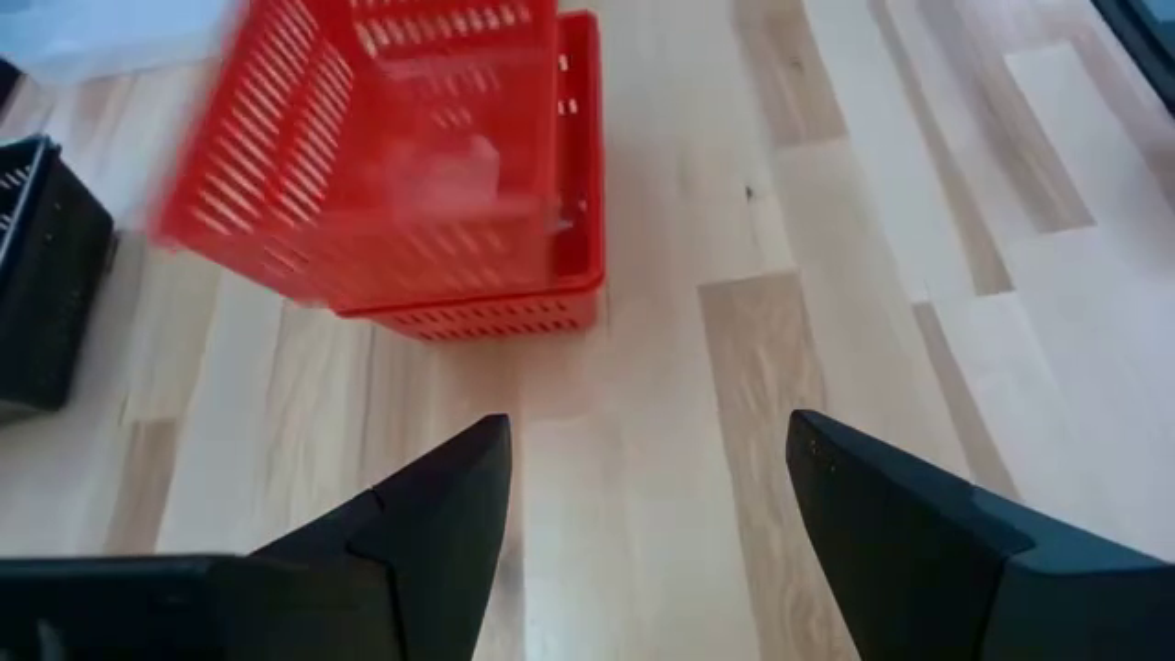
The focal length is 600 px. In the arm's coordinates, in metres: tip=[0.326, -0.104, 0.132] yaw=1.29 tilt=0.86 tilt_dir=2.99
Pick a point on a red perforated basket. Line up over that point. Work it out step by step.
Red perforated basket: at (553, 309)
Where the gripper would land: (675, 558)
Gap right in the picture: about -0.042 m
Gap up in the picture: about 0.093 m
Picture right, in the arm's axes = (cos(yaw), sin(yaw)) = (cos(1.29), sin(1.29)) = (0.277, 0.961)
Picture up, in the arm's axes = (-sin(yaw), cos(yaw)) = (-0.961, 0.277)
Move = gap right * picture right + gap up * picture up = -0.042 * (0.277, 0.961) + 0.093 * (-0.961, 0.277) = (-0.101, -0.015) m
Target = tip + move = (0.326, -0.104) + (-0.101, -0.015) = (0.225, -0.119) m
Length of the move = sqrt((-0.101)^2 + (-0.015)^2) = 0.102 m
Lined up before the move (within 0.02 m)? 0.102 >= 0.02, so no
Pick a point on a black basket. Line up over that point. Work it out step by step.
Black basket: at (55, 221)
Where the gripper would land: (675, 558)
Gap right in the picture: about -0.320 m
Gap up in the picture: about 0.173 m
Picture right, in the arm's axes = (cos(yaw), sin(yaw)) = (cos(1.29), sin(1.29)) = (0.277, 0.961)
Picture up, in the arm's axes = (-sin(yaw), cos(yaw)) = (-0.961, 0.277)
Move = gap right * picture right + gap up * picture up = -0.320 * (0.277, 0.961) + 0.173 * (-0.961, 0.277) = (-0.255, -0.260) m
Target = tip + move = (0.326, -0.104) + (-0.255, -0.260) = (0.071, -0.364) m
Length of the move = sqrt((-0.255)^2 + (-0.260)^2) = 0.364 m
Lined up before the move (within 0.02 m)? 0.364 >= 0.02, so no
